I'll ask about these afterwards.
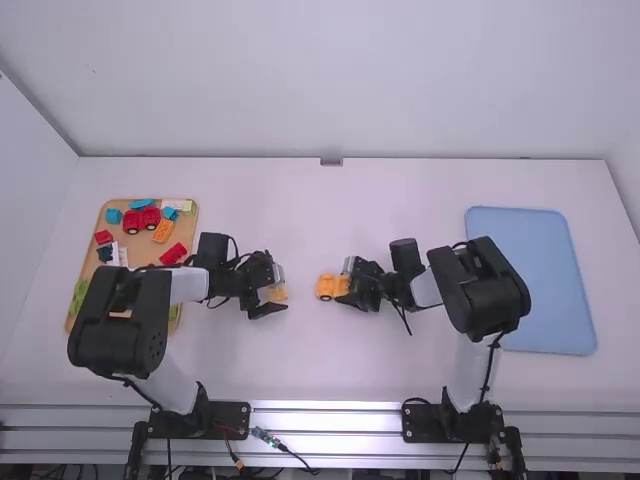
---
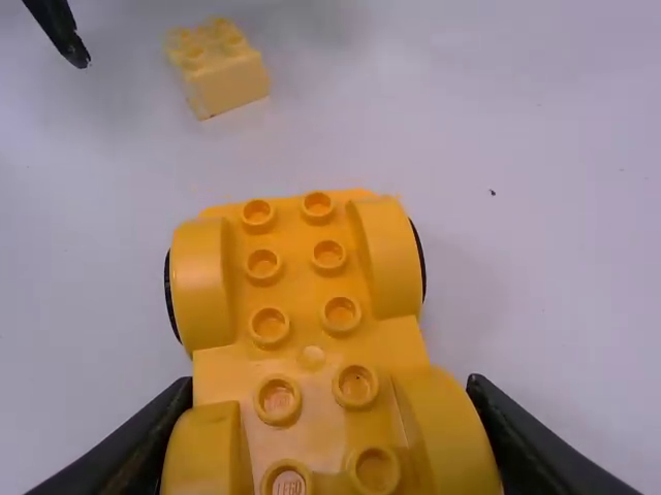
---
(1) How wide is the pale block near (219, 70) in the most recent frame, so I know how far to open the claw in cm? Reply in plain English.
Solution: I'd put it at 3.2 centimeters.
